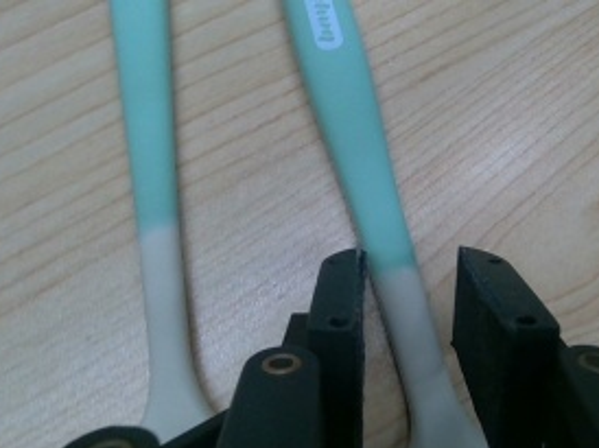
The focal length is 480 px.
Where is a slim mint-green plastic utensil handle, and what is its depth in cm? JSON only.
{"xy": [331, 27], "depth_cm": 12.1}
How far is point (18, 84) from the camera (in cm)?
12.1
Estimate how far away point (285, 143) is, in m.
0.122
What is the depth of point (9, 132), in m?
0.118
